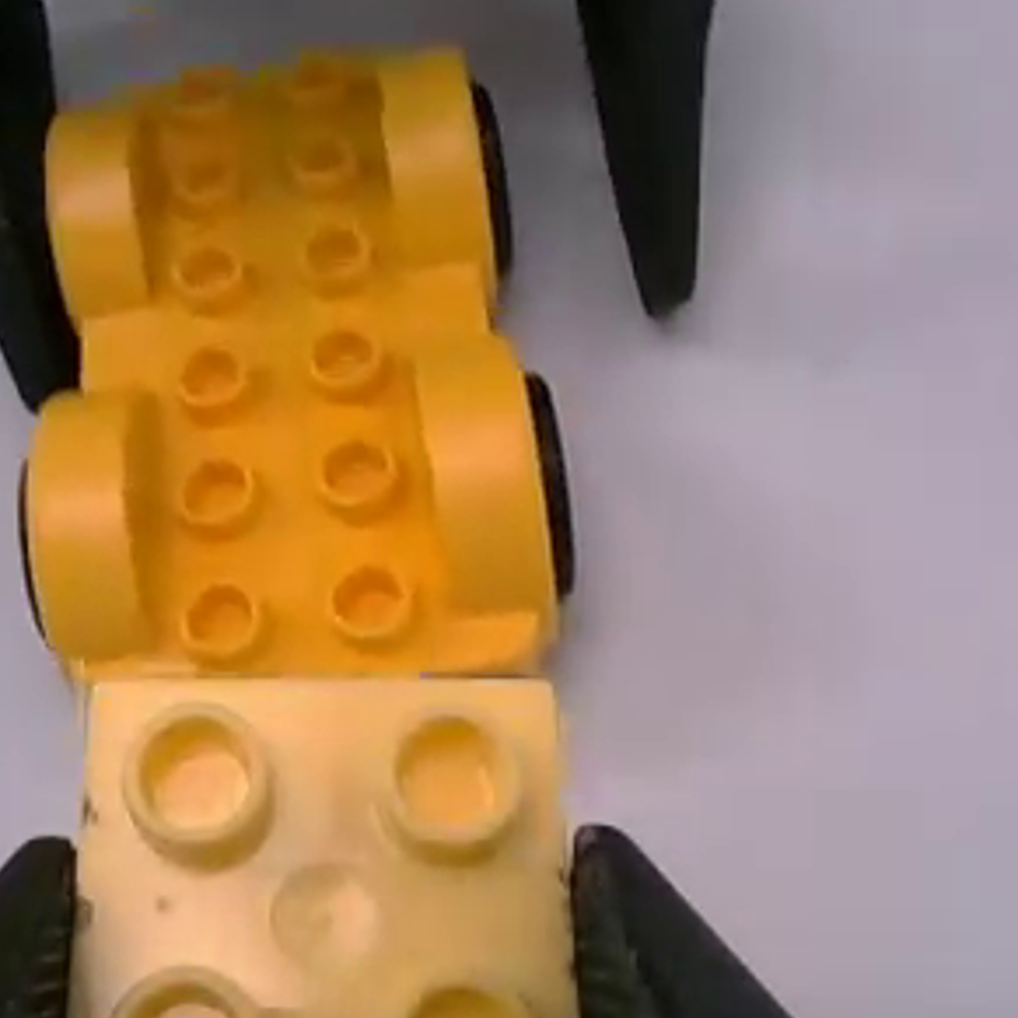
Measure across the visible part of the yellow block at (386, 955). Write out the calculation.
Real span ≈ 3.1 cm
Edges: (75, 955), (568, 955)
Span in pixels = 568 − 75 = 493 px
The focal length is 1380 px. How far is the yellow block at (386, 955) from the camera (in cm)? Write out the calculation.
Depth = focal length × real span / span in pixels = 1380 × 3.1 / 493 = 8.7 cm
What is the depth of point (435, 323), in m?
0.164
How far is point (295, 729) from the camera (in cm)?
9.2
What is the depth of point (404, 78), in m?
0.170
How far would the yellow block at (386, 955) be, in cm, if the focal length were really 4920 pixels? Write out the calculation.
Depth = focal length × real span / span in pixels = 4920 × 3.1 / 493 = 30.9 cm
